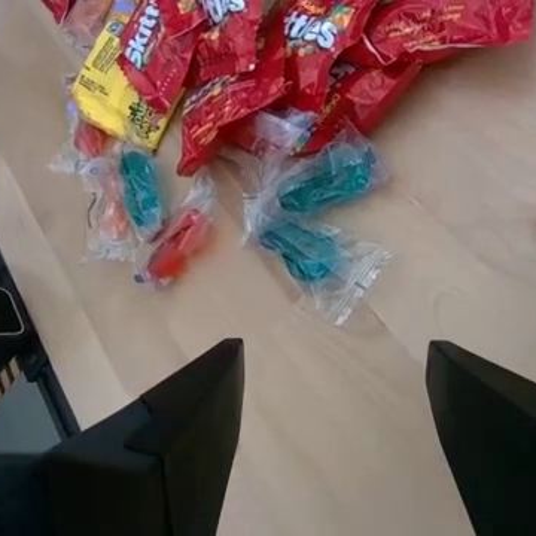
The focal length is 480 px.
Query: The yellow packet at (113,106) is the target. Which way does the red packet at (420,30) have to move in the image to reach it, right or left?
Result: left
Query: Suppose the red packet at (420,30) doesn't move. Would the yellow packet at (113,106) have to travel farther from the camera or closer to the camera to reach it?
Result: closer
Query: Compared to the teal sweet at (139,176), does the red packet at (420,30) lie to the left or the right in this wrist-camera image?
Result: right
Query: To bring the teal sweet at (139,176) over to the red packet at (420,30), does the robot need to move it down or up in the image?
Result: up
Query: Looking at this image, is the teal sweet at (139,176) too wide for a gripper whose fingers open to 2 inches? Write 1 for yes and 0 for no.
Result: 0
